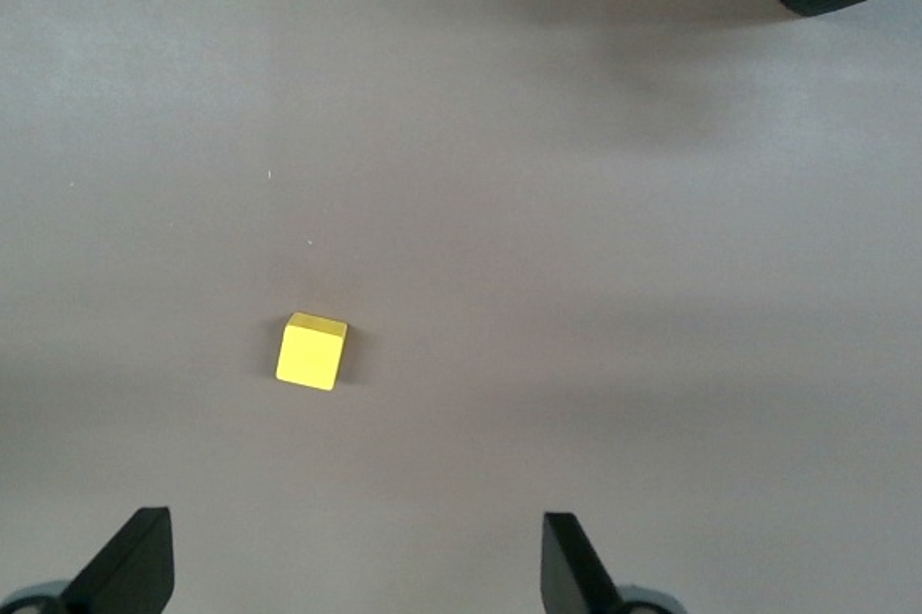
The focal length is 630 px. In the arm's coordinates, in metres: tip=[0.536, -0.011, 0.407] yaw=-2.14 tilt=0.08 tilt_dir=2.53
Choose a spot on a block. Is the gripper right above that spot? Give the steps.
Block: at (311, 344)
Where the gripper would land: (389, 276)
Offset right in the image ≈ -0.065 m
Offset up in the image ≈ -0.049 m
Image right, in the arm's axes = (cos(yaw), sin(yaw)) = (cos(-2.14), sin(-2.14)) = (-0.539, -0.842)
Image up, in the arm's axes = (-sin(yaw), cos(yaw)) = (0.842, -0.539)
Move = offset right · image right + offset up · image up = -0.065 · (-0.539, -0.842) + (-0.049) · (0.842, -0.539) = (-0.006, 0.081) m
New position = tip + move = (0.536, -0.011) + (-0.006, 0.081) = (0.530, 0.070) m
Length of the move = √((-0.006)² + 0.081²) = 0.081 m
Lined up (within 0.02 m)? 0.081 ≥ 0.02, so no
